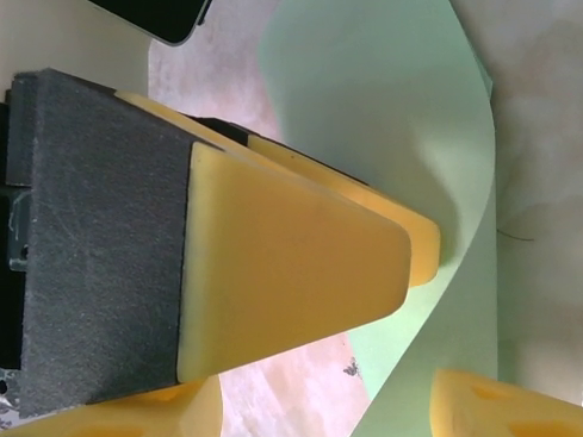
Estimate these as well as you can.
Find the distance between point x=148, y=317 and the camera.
6.7 cm.
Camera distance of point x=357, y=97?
15.1 cm.
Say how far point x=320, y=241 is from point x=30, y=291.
4.4 cm.
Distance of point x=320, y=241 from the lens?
8.2 cm.
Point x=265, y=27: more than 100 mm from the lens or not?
Yep.
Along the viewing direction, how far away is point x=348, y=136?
15.7 cm.
